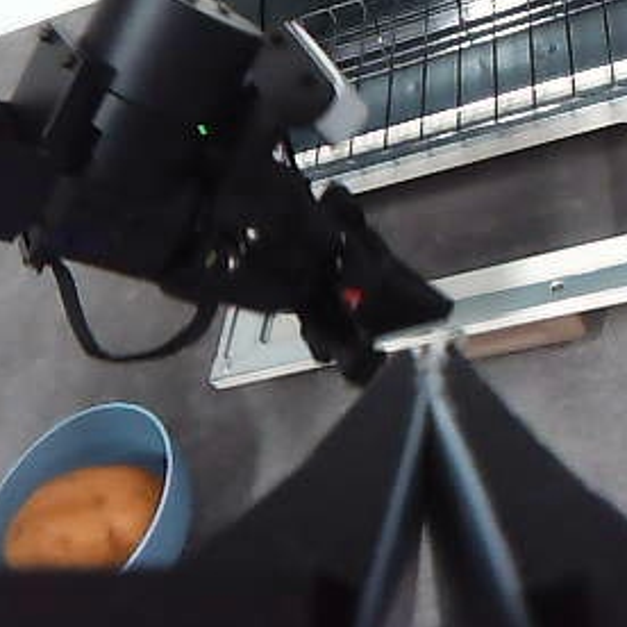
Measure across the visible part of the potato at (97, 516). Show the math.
Actual size ~ 7.6 cm
Opposite edges: (14, 516), (153, 516)
Size in pixels = 153 - 14 = 139 px
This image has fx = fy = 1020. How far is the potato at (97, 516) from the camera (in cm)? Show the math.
Distance = focal length * actual size / size in pixels = 1020 * 7.6 / 139 = 55.8 cm
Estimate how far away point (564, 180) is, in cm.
63.0
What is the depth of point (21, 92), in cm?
38.3
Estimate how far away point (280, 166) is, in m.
0.417
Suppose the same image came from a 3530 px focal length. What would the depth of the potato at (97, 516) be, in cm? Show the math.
Distance = focal length * actual size / size in pixels = 3530 * 7.6 / 139 = 193.0 cm
